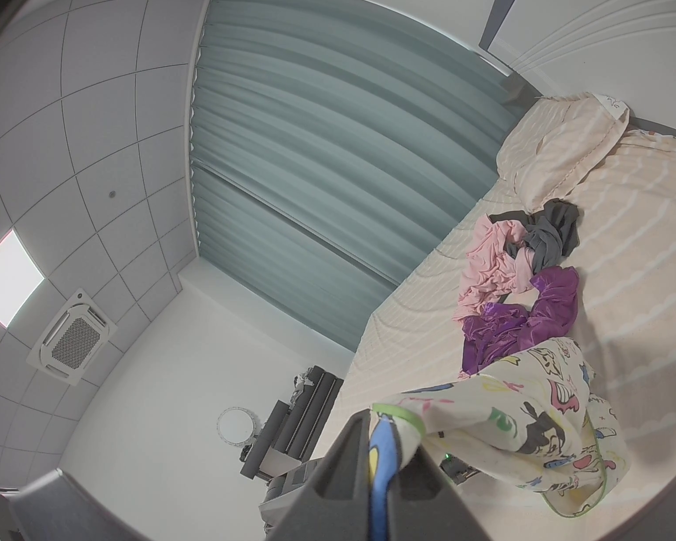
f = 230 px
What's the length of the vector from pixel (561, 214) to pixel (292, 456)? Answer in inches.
118.0 inches
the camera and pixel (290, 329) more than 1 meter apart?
Yes
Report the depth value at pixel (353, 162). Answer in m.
1.535 meters
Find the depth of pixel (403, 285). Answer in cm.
155.4 centimeters
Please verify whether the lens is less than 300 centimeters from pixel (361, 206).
Yes
